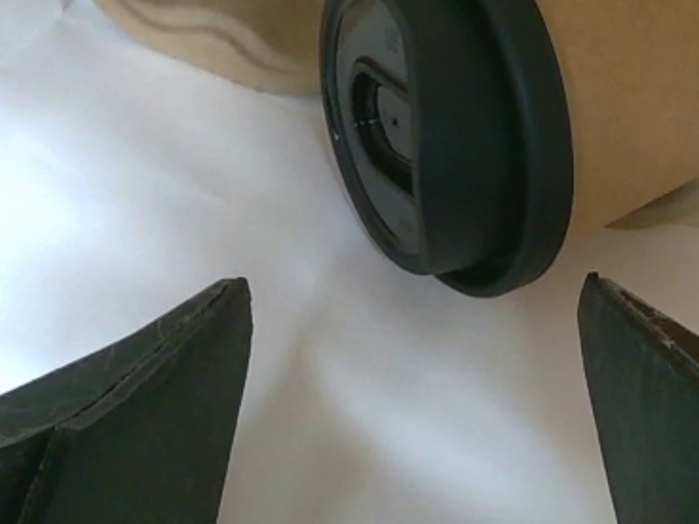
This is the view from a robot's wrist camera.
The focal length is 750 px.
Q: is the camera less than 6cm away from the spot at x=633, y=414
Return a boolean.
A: False
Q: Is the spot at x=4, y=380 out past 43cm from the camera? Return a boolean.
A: False
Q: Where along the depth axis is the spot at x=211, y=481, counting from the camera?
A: About 12.9cm.
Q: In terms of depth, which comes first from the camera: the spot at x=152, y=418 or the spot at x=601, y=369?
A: The spot at x=152, y=418.
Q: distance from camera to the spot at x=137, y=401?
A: About 9.6cm.
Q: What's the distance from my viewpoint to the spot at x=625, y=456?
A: About 11.6cm.
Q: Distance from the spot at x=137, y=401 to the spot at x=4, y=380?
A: About 10.1cm.
